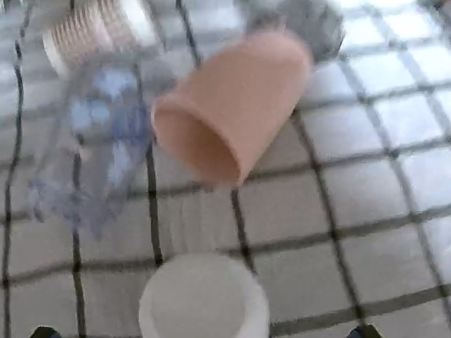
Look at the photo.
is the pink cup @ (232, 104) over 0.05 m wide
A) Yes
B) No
A) Yes
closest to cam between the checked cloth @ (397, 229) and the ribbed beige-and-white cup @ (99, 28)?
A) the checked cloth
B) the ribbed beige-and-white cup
A) the checked cloth
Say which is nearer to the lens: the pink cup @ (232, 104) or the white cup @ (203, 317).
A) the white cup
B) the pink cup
A) the white cup
